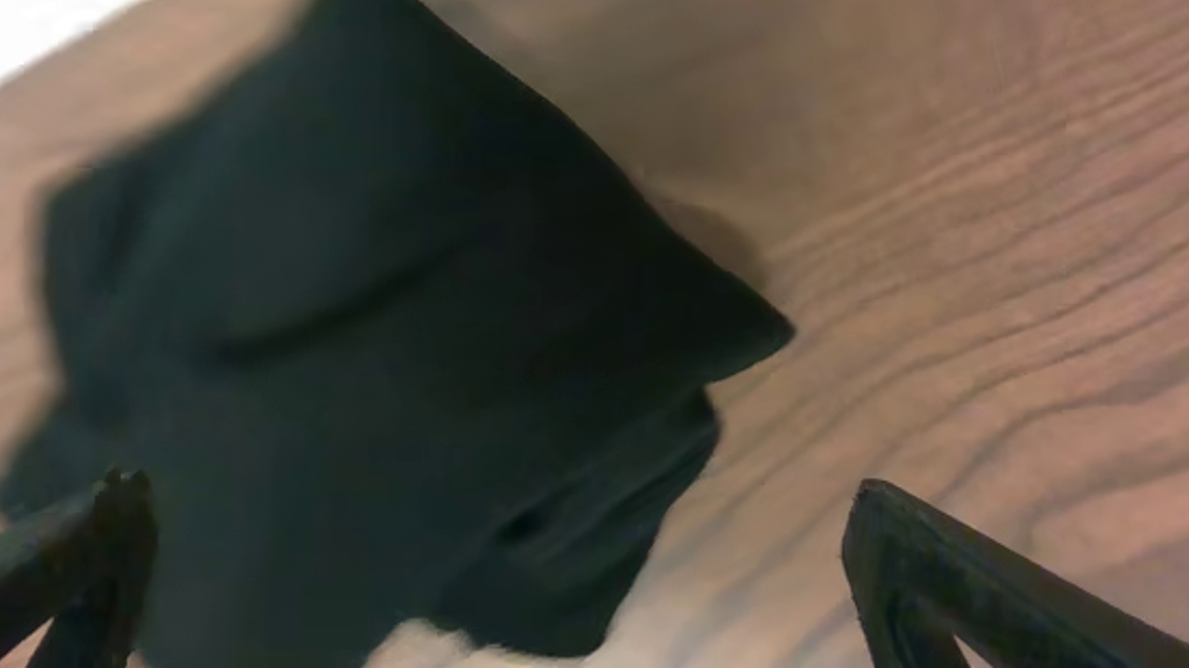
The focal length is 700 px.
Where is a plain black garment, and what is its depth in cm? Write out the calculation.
Pixel: (399, 332)
Opposite edges: (147, 614), (587, 138)
Apparent span = √((587 - 147)² + (614 - 138)²) = 648 px
Actual span ≈ 24.3 cm
Depth = focal length × actual span / apparent span = 700 × 24.3 / 648 = 26.2 cm
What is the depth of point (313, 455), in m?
0.26
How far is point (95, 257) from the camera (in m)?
0.30
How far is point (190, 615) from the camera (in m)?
0.26
